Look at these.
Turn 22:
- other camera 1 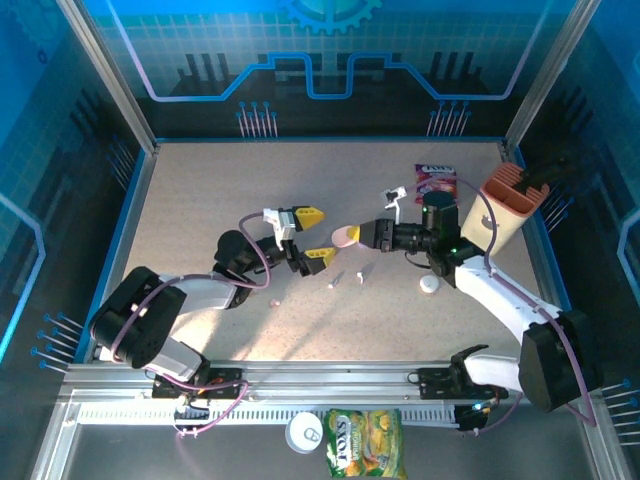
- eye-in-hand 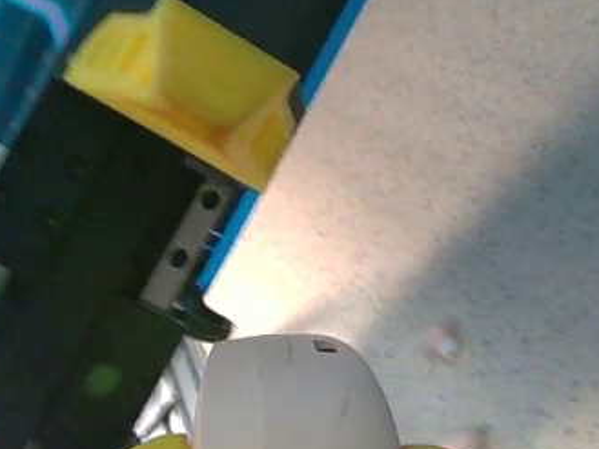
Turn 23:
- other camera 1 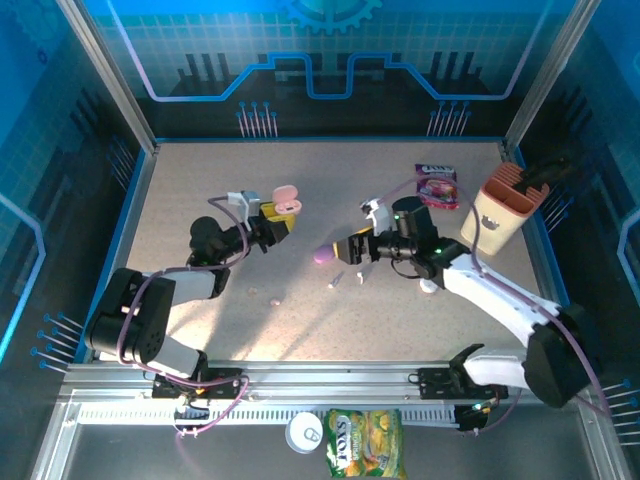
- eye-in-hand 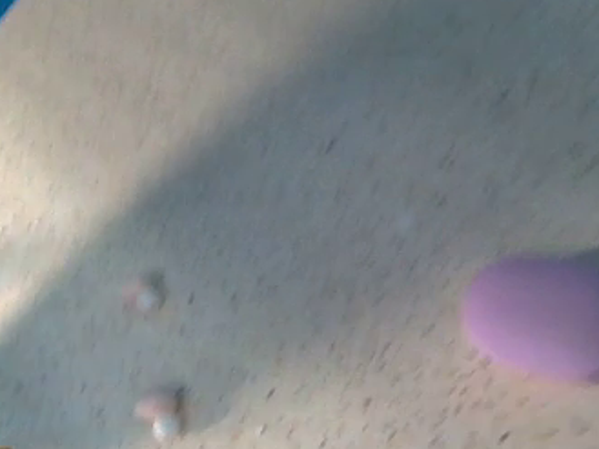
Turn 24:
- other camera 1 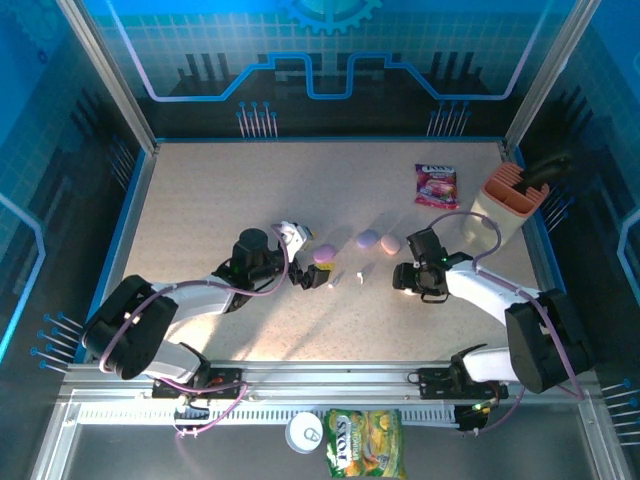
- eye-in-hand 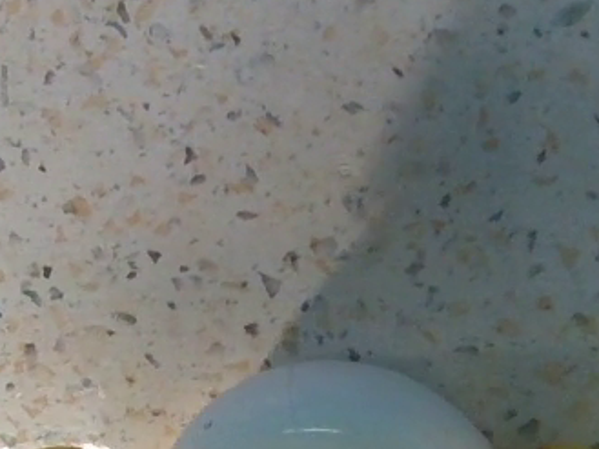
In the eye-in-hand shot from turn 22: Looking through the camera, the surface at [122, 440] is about 203 mm away.
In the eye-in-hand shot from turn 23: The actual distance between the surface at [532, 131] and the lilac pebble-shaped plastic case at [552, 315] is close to 95 mm.
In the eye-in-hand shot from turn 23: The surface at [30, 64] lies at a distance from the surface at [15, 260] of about 180 mm.
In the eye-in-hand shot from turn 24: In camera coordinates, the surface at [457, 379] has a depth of 99 mm.
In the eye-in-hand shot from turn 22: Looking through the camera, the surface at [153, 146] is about 197 mm away.
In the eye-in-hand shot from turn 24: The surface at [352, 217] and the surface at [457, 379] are 27 mm apart.
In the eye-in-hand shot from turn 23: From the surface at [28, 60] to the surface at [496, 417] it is 453 mm.
